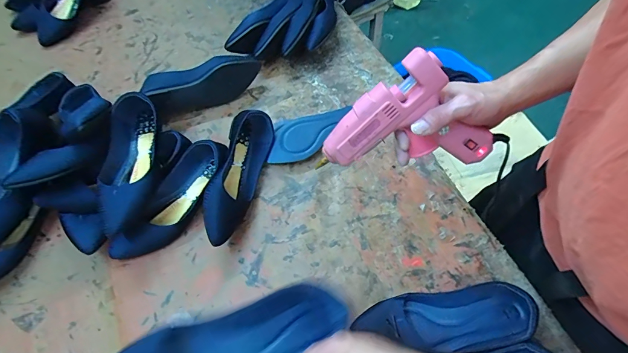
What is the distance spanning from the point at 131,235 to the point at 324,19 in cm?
60.9

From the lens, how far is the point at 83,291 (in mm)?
573

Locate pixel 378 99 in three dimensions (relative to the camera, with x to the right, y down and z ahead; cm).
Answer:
(7.1, -8.5, 37.1)

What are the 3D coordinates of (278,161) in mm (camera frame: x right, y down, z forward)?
(-68, -30, 653)

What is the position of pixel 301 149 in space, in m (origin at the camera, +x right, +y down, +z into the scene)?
(-0.024, -0.052, 0.655)

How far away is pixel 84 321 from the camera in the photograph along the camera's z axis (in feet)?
1.80

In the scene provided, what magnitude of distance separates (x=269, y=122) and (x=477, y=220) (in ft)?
1.36

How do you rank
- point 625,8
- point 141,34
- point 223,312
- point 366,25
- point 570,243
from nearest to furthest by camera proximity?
point 625,8, point 570,243, point 223,312, point 141,34, point 366,25

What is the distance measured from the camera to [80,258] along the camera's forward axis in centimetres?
58.8

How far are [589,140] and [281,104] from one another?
54.4 cm

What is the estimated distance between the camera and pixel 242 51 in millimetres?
772

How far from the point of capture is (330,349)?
0.997ft

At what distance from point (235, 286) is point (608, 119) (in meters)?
0.52

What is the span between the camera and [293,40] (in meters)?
0.74

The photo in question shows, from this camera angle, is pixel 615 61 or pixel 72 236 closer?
pixel 615 61

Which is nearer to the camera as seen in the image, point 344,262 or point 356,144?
point 356,144

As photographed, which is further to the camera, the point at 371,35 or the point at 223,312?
the point at 371,35

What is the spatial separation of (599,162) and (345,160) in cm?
23.7

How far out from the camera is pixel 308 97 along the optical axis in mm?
738

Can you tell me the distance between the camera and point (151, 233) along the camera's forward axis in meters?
0.57

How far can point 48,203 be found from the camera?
0.56m

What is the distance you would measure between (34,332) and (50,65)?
67.6 cm

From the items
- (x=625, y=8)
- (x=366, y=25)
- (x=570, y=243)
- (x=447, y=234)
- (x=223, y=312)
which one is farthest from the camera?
(x=366, y=25)
